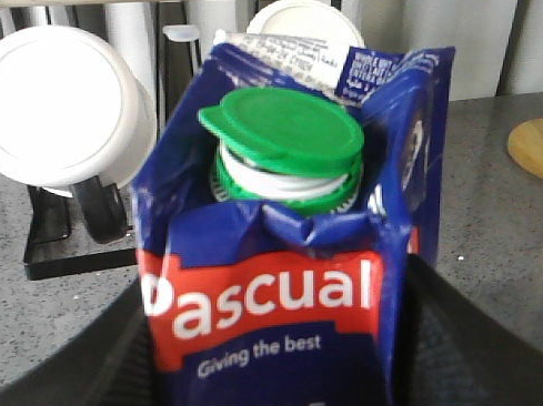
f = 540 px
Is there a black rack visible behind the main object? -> Yes, there is.
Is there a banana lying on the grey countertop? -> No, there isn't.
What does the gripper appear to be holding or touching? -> A Pascual carton.
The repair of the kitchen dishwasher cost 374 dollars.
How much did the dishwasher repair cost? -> The dishwasher repair cost 374 dollars.
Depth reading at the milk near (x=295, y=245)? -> 88 millimeters
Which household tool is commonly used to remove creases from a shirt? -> An iron is commonly used to remove creases from a shirt.
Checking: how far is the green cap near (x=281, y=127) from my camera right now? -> 95 millimeters
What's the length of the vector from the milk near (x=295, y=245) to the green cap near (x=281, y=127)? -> 21 millimeters
